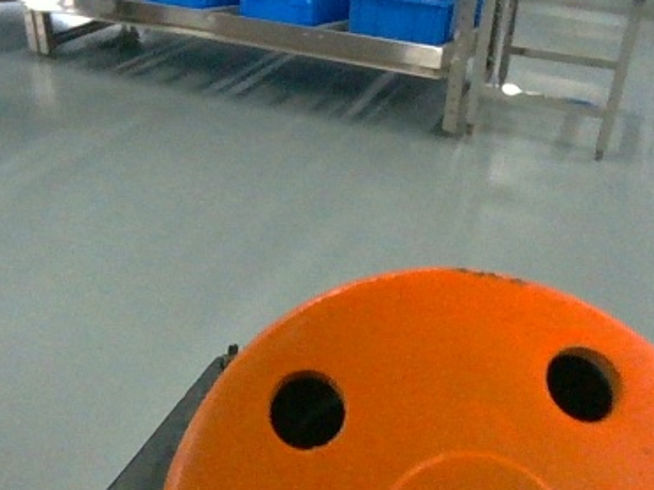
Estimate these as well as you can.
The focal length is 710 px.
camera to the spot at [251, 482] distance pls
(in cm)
From the lens, the spot at [251, 482] is about 7cm away.
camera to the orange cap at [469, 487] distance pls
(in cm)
From the lens, the orange cap at [469, 487] is about 7cm away.
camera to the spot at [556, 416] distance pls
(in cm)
From the lens, the spot at [556, 416] is about 8cm away.
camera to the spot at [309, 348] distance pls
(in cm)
From the lens, the spot at [309, 348] is about 8cm away.
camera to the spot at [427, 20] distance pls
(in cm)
From the lens, the spot at [427, 20] is about 233cm away.
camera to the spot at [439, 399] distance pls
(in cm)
From the lens, the spot at [439, 399] is about 8cm away.
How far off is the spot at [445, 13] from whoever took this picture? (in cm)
From the lens, the spot at [445, 13] is about 230cm away.
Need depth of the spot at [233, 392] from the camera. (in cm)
The spot at [233, 392] appears at a camera distance of 8cm.
